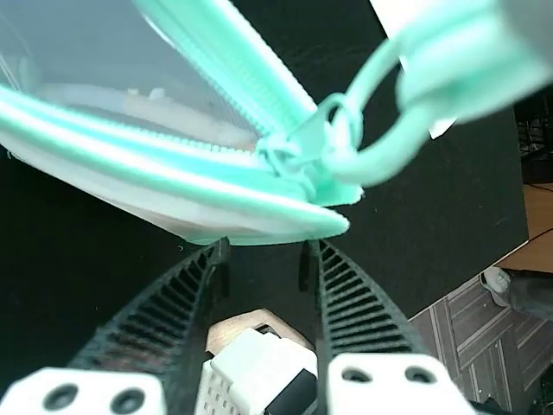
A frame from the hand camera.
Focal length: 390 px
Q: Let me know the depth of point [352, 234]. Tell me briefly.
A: It's about 358 mm away.
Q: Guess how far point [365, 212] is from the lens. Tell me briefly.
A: Around 366 mm.
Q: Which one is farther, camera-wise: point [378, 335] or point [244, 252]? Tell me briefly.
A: I'd go with point [244, 252].
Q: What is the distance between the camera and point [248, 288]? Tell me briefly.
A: Around 324 mm.
